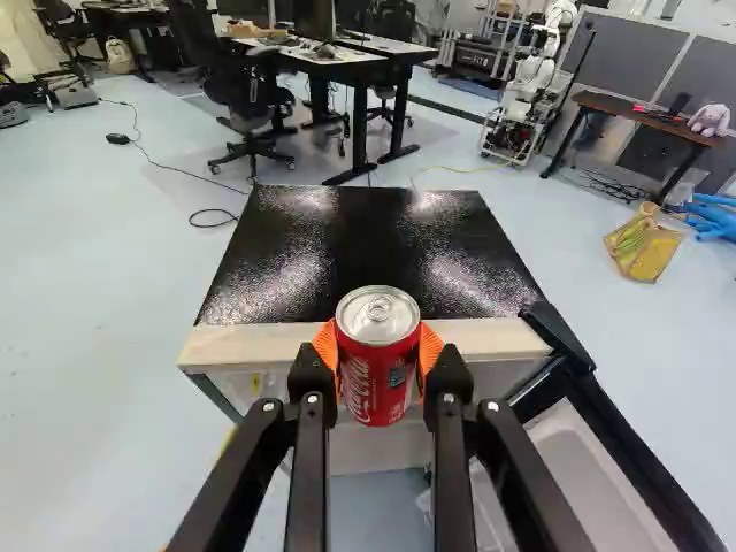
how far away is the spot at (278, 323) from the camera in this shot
33.4cm
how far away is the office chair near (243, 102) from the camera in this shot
169.3cm
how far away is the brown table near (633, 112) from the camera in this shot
205.8cm
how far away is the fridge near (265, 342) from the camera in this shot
31.5cm
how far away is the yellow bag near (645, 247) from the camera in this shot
158.9cm
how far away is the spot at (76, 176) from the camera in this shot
192.4cm
